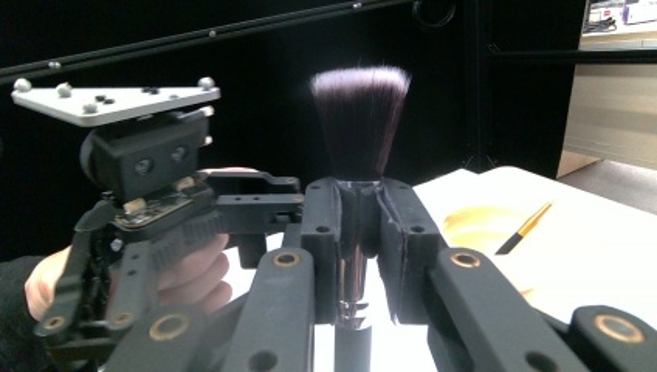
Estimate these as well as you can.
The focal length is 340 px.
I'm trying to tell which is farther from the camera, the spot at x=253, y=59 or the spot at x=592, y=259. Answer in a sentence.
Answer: Between the spot at x=253, y=59 and the spot at x=592, y=259, the greater distance from the camera belongs to the spot at x=253, y=59.
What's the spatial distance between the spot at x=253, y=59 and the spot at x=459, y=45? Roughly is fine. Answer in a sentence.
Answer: The spot at x=253, y=59 and the spot at x=459, y=45 sit about 3 feet from each other.
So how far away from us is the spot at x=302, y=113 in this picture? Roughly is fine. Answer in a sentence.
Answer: In camera coordinates, the spot at x=302, y=113 has a depth of 4 feet.
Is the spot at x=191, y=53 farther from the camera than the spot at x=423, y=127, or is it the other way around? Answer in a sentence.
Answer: Between the spot at x=423, y=127 and the spot at x=191, y=53, the one that lies farther from the camera is the spot at x=423, y=127.
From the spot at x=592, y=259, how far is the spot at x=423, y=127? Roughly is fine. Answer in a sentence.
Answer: The direct distance between the spot at x=592, y=259 and the spot at x=423, y=127 works out to 4 feet.
